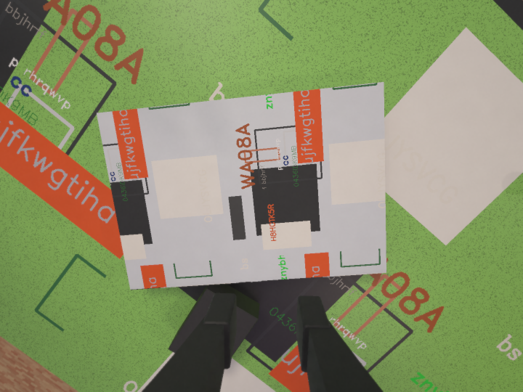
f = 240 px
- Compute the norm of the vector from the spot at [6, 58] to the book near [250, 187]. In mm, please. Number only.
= 260
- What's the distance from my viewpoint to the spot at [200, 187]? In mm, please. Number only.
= 218
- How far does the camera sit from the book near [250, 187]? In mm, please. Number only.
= 217
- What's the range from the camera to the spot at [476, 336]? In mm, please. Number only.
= 255
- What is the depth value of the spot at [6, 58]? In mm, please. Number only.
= 228
